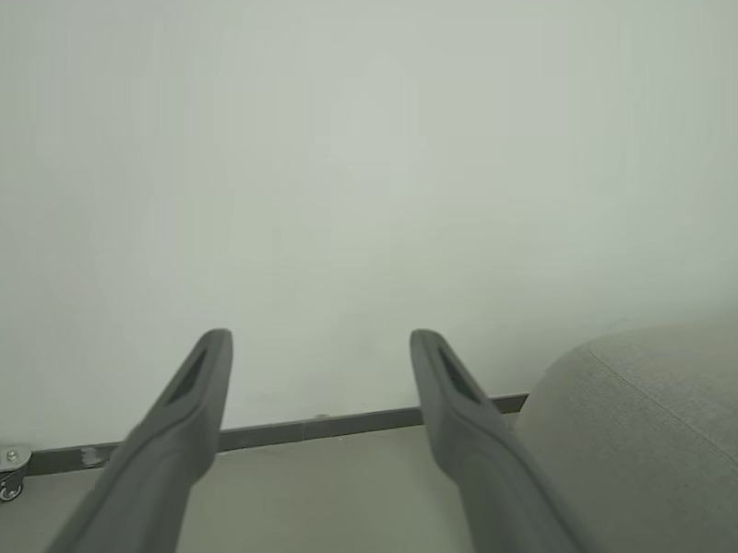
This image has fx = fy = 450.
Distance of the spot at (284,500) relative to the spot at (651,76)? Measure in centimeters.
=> 94.7
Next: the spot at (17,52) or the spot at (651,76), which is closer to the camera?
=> spot at (17,52)
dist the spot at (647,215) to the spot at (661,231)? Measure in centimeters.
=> 6.6
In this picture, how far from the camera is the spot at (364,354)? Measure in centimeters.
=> 83.8
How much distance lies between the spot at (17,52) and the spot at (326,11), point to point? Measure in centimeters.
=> 38.2
